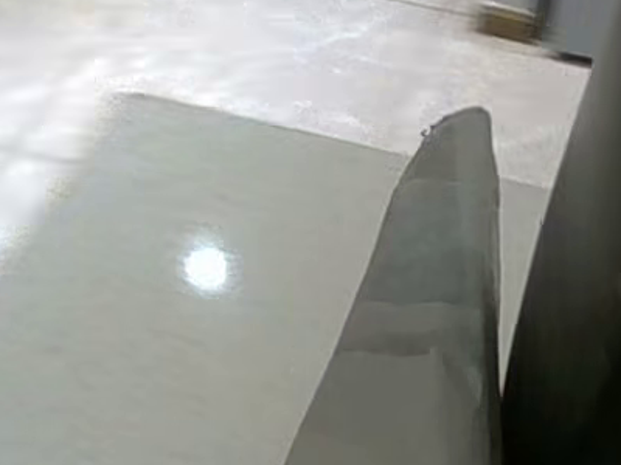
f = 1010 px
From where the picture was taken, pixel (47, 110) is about 1898 mm away.
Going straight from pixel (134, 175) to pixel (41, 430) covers 165 mm.
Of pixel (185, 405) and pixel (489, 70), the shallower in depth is pixel (185, 405).
